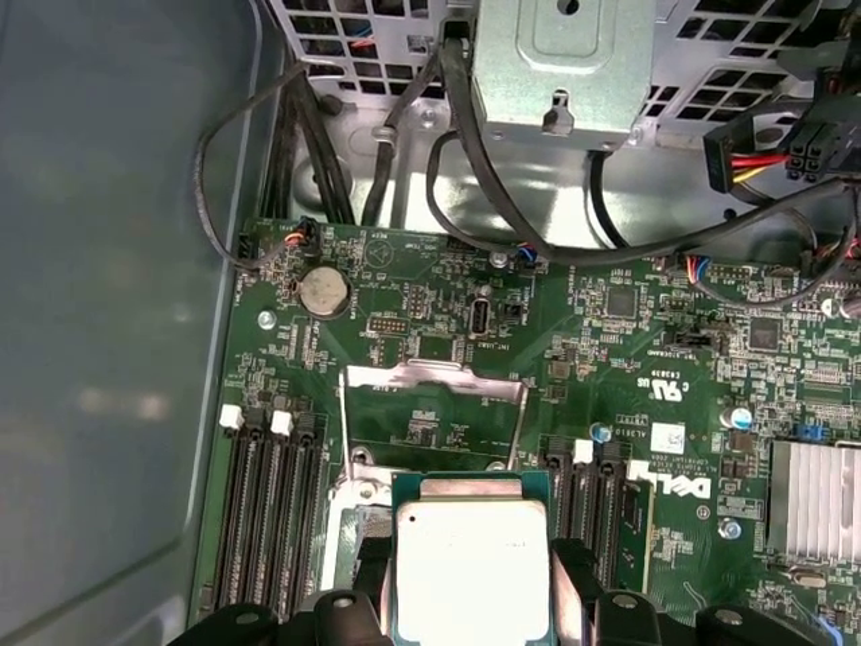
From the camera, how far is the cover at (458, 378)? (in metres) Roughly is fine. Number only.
0.22
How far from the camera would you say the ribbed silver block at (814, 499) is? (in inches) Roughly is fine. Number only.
8
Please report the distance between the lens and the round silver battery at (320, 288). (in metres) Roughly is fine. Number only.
0.22
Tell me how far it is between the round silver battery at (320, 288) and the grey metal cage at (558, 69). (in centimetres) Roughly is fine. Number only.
12
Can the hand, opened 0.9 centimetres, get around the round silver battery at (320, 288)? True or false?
False
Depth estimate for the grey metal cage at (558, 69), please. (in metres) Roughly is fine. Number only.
0.14
